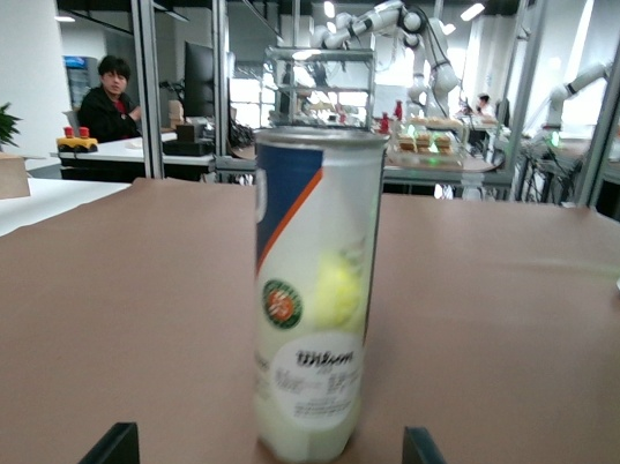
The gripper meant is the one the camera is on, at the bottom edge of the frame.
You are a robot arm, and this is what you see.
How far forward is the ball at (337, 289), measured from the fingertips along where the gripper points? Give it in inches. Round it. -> 3 inches
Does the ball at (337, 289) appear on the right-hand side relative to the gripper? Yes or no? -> yes
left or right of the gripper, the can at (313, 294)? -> right
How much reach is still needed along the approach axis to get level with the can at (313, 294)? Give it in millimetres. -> 82 millimetres
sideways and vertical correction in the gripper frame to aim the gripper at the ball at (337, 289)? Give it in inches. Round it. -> 1 inch right and 2 inches up
